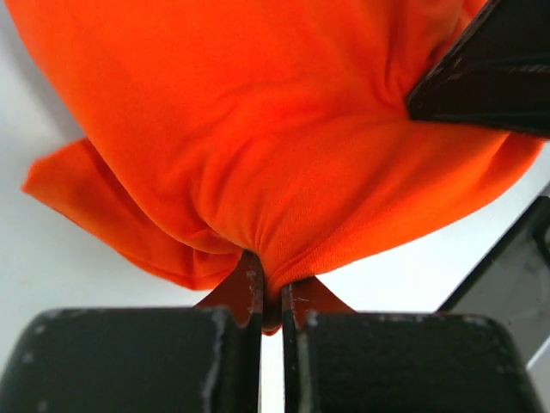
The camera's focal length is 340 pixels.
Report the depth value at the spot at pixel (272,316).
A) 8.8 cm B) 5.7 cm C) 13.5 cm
A)
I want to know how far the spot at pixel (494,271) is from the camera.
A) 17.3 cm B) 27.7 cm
B)
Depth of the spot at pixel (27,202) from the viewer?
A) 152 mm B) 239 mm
A)
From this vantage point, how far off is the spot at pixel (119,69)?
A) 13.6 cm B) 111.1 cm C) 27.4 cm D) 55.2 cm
A)
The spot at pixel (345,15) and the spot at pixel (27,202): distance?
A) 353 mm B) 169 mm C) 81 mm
B)
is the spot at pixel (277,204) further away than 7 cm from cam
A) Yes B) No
A)
